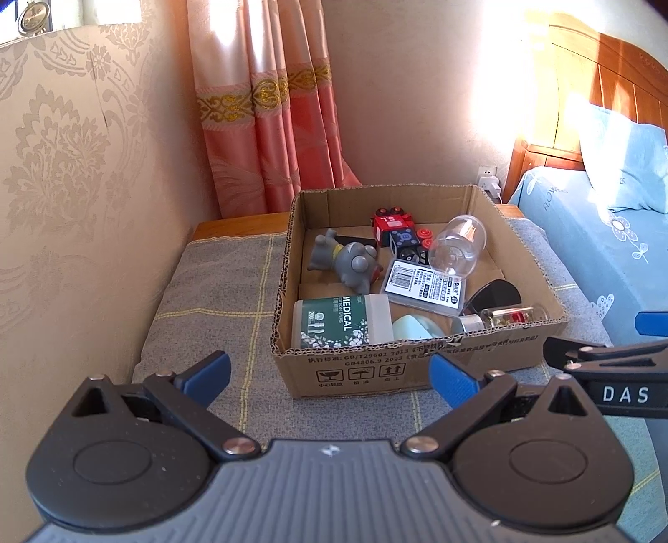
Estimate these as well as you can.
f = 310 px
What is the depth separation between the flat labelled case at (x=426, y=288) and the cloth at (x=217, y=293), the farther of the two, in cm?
About 4.7cm.
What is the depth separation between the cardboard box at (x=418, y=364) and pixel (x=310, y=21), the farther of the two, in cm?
About 29.3cm.
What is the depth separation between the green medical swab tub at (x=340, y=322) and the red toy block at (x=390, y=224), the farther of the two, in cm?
About 12.3cm.
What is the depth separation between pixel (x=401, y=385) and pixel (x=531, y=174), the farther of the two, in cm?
About 60.2cm.
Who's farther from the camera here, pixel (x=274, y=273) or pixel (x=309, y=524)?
Pixel (x=274, y=273).
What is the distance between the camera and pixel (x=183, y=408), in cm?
About 7.2cm.
